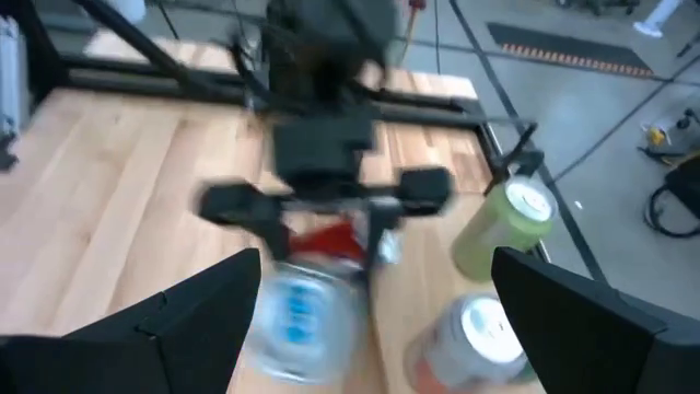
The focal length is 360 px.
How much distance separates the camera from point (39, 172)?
Approx. 45.8 cm.
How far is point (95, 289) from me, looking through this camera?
Approx. 38.1 cm.
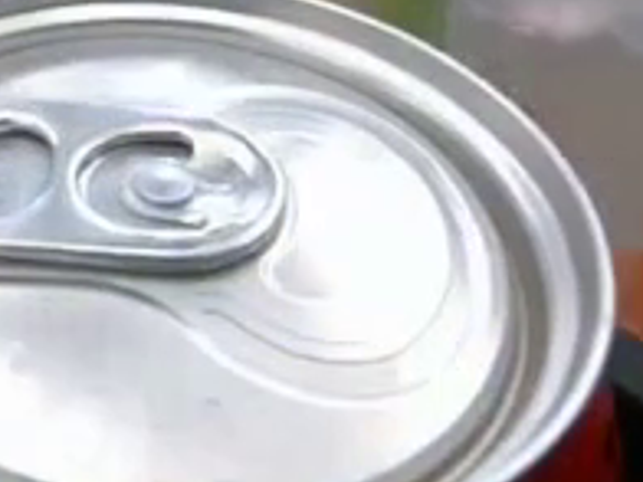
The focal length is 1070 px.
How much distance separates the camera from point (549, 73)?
Approx. 24.0 cm.
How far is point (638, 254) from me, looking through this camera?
Approx. 26.6 cm.
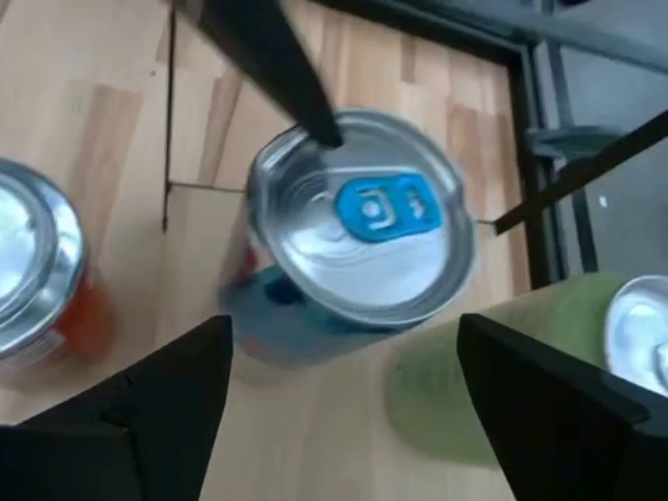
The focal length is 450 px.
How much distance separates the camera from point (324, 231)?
Approx. 9.7 cm.
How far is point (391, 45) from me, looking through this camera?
Approx. 37.4 cm.
